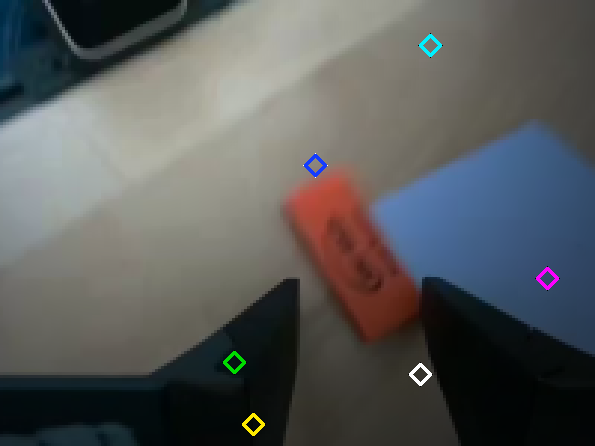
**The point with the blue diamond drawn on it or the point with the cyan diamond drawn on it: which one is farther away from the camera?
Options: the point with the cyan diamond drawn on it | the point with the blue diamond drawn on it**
the point with the cyan diamond drawn on it

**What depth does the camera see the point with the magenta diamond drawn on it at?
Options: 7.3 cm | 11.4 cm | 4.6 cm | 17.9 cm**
11.4 cm

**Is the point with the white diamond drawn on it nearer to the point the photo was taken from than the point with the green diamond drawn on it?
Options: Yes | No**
No

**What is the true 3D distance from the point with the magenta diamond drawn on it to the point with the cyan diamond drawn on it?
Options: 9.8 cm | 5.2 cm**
9.8 cm

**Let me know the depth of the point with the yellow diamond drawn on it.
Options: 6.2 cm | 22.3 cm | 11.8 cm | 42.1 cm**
6.2 cm

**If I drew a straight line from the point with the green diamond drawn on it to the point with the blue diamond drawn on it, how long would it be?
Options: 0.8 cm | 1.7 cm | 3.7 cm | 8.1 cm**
8.1 cm

